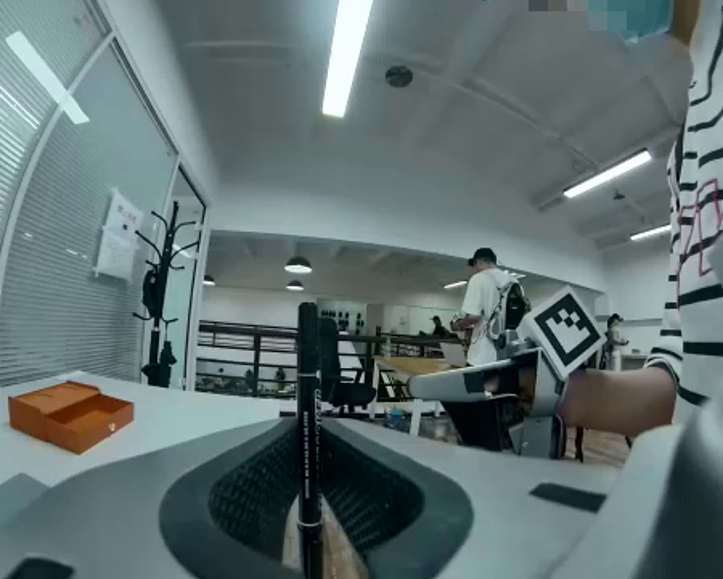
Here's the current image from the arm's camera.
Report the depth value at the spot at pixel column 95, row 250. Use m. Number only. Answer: 0.76
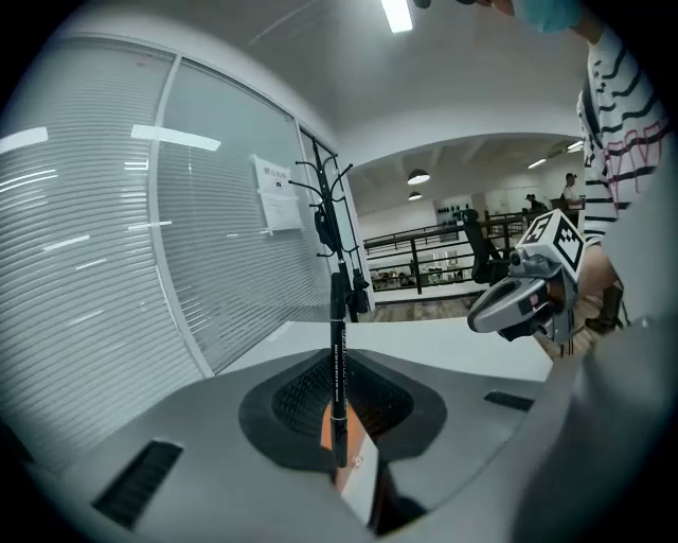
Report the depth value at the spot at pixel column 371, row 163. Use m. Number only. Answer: 2.02
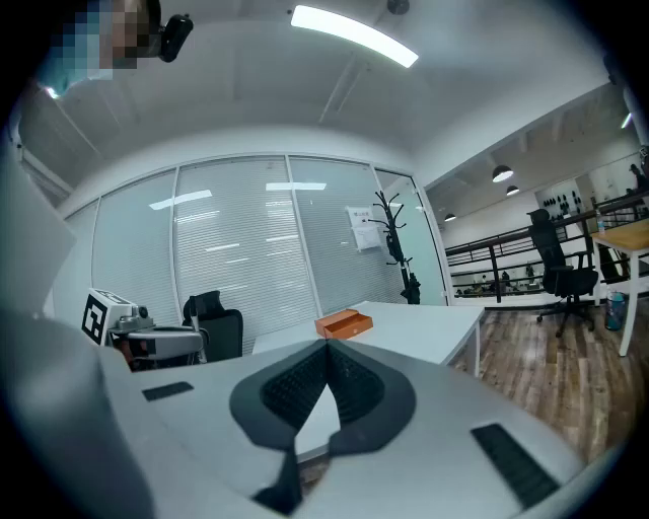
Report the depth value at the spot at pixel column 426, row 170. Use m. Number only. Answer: 2.04
